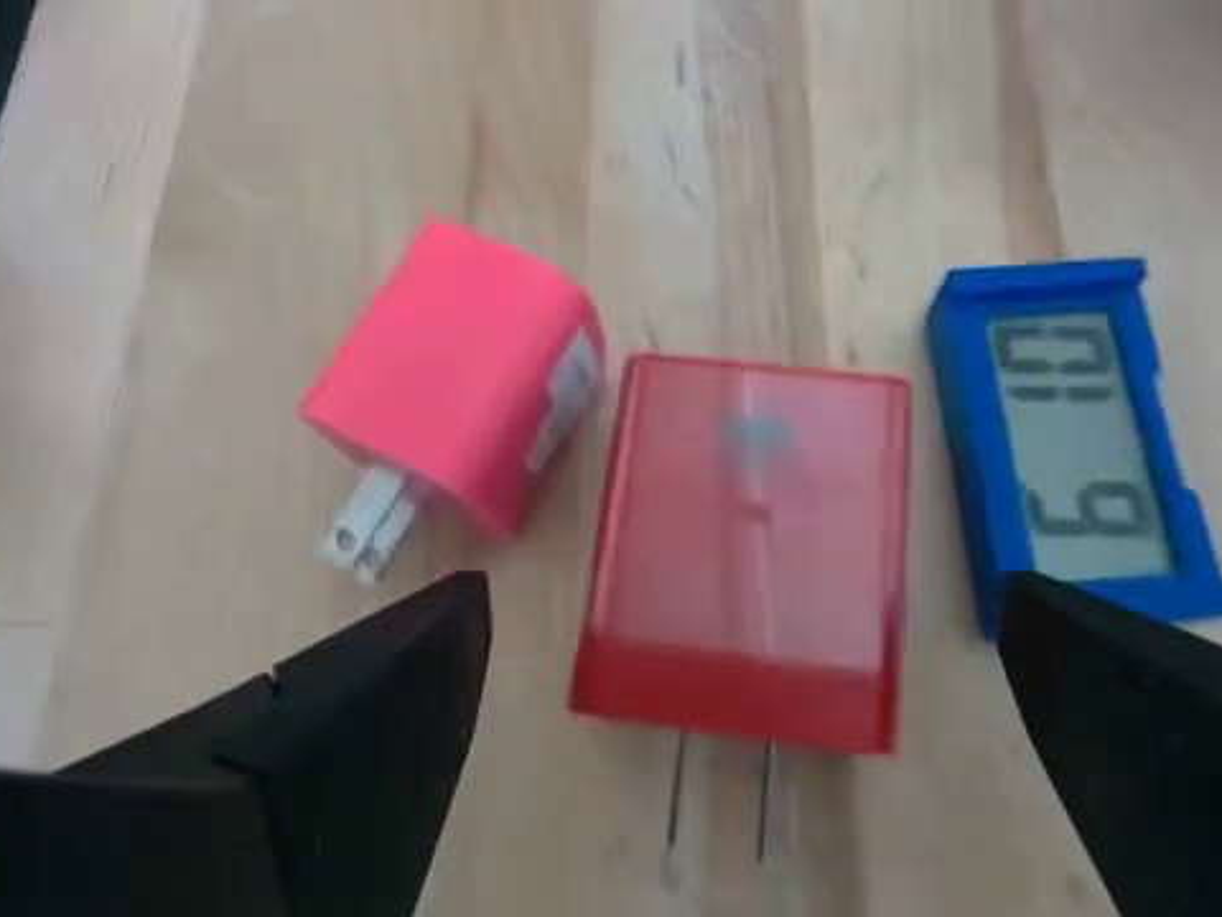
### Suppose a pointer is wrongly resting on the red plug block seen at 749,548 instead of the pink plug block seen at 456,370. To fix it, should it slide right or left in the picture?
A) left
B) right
A) left

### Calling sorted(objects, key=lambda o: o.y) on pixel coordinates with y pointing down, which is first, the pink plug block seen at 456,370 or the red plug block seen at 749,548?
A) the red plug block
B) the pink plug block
B) the pink plug block

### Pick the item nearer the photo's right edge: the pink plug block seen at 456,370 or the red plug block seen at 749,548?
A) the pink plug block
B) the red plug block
B) the red plug block

